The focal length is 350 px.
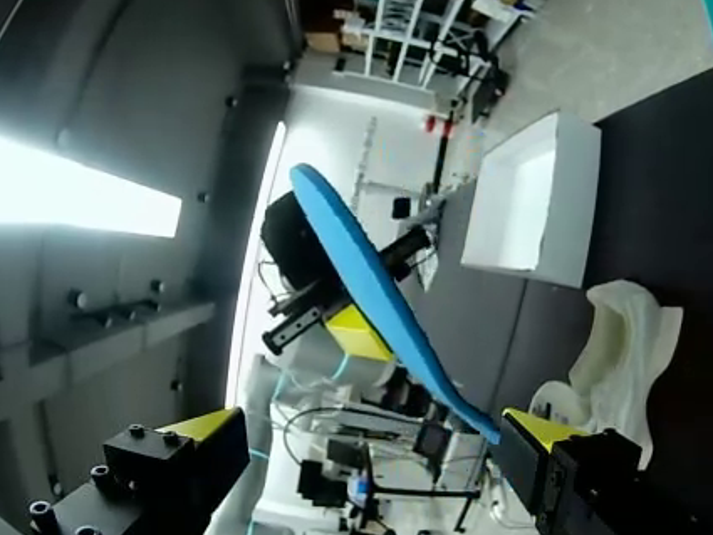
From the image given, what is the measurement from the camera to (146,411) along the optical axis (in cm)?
367.8

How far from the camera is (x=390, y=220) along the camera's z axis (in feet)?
15.106

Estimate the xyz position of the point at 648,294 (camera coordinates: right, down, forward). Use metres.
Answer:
(0.319, 0.024, 0.293)

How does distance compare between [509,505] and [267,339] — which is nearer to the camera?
[267,339]

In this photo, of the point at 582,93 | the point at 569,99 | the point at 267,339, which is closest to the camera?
the point at 267,339

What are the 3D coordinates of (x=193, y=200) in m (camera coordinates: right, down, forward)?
(-2.206, -0.930, 4.415)

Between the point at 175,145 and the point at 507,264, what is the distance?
403.8cm

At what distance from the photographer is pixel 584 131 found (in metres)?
0.487

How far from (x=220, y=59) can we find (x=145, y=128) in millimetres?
1638

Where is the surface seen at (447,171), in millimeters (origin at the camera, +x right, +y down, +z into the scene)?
(1278, -1382, 4852)

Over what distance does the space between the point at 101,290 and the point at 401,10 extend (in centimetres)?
412.7

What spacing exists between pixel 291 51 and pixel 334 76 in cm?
79.7

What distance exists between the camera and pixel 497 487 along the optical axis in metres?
1.729

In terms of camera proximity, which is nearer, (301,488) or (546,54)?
(546,54)

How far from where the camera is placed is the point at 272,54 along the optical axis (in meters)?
4.512

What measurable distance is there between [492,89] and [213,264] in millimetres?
4233

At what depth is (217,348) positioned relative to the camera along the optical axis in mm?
4861

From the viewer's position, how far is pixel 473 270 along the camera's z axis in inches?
41.09

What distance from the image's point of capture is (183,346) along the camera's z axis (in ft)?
15.144

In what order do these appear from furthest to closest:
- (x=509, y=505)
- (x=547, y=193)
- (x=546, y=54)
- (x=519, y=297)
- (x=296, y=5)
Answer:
(x=296, y=5), (x=546, y=54), (x=509, y=505), (x=519, y=297), (x=547, y=193)

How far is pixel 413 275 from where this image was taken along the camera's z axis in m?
1.973

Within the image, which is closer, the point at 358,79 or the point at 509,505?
the point at 509,505

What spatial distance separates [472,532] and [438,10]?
5125 millimetres
